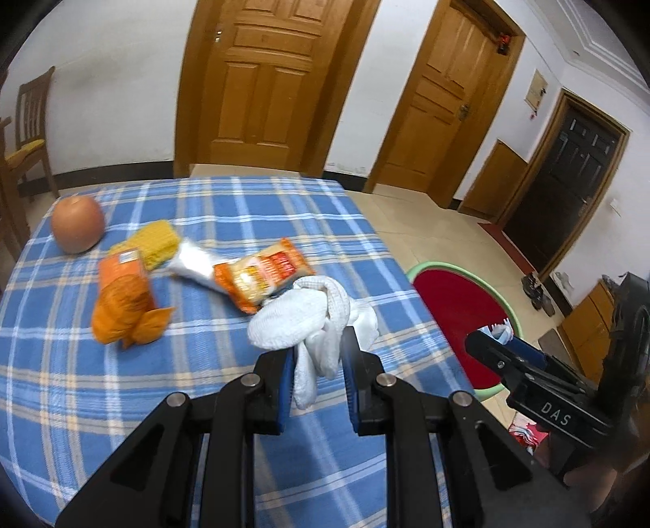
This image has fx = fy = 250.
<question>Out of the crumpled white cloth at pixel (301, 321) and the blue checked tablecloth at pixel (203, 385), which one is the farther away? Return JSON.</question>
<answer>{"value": "blue checked tablecloth"}</answer>
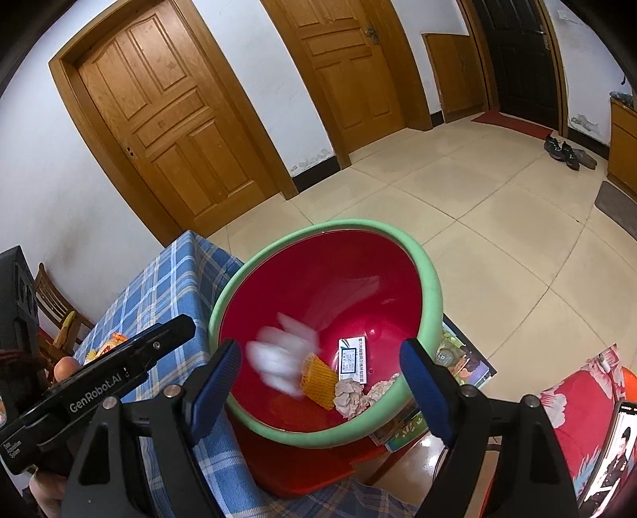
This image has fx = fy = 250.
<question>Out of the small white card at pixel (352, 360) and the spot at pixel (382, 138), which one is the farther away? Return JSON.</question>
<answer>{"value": "spot at pixel (382, 138)"}</answer>
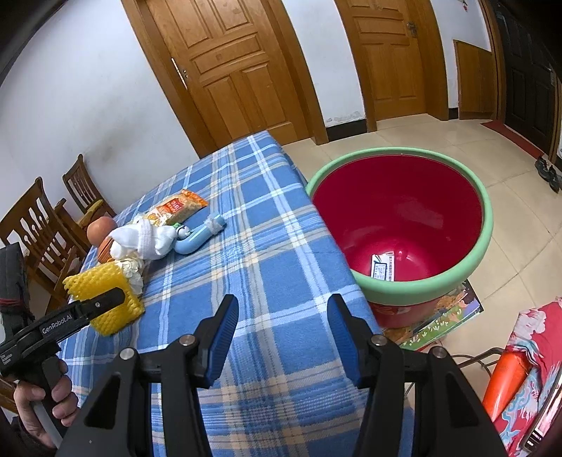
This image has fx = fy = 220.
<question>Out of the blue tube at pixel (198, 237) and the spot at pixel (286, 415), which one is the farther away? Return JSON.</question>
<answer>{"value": "blue tube at pixel (198, 237)"}</answer>
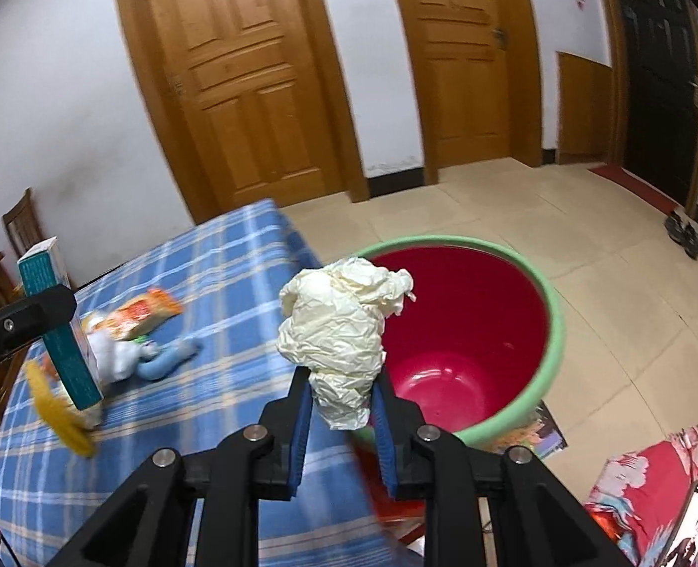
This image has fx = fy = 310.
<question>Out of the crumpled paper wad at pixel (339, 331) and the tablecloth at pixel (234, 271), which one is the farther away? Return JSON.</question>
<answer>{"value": "tablecloth"}</answer>
